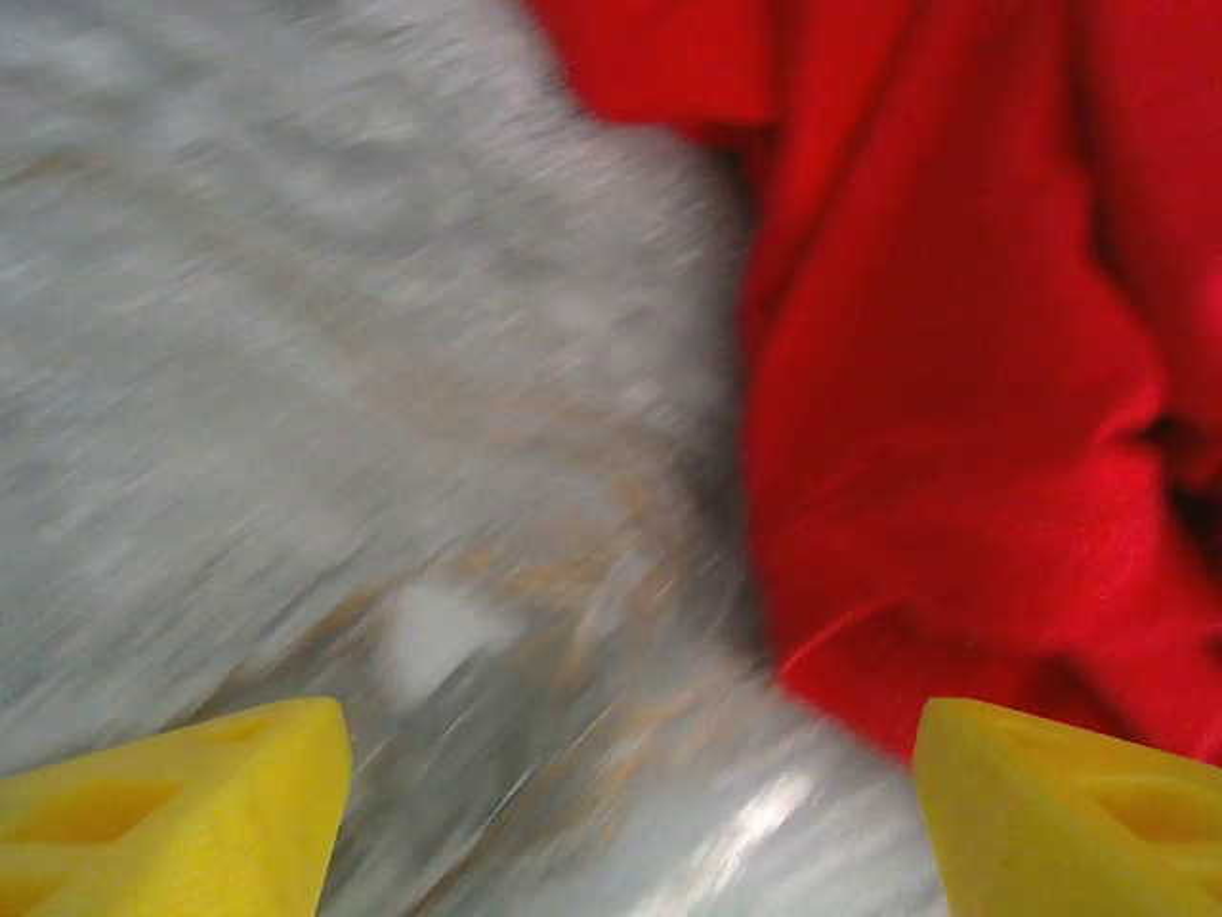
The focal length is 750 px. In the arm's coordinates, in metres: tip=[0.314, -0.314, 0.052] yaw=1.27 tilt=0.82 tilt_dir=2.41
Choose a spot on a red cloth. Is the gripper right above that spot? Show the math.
Red cloth: pixel (957, 344)
Going straight down, the gripper lands at: (547, 726)
Error right in the image ~ 0.053 m
Error up in the image ~ 0.059 m
Image right, in the arm's axes = (cos(yaw), sin(yaw)) = (cos(1.27), sin(1.27)) = (0.296, 0.955)
Image up, in the arm's axes = (-sin(yaw), cos(yaw)) = (-0.955, 0.296)
Move = error right * image right + error up * image up = 0.053 * (0.296, 0.955) + 0.059 * (-0.955, 0.296) = (-0.041, 0.068) m
Goal = tip + move = (0.314, -0.314) + (-0.041, 0.068) = (0.273, -0.246) m
Length of the move = sqrt((-0.041)**2 + 0.068**2) = 0.079 m
Lined up (within 0.02 m)? 0.079 >= 0.02, so no
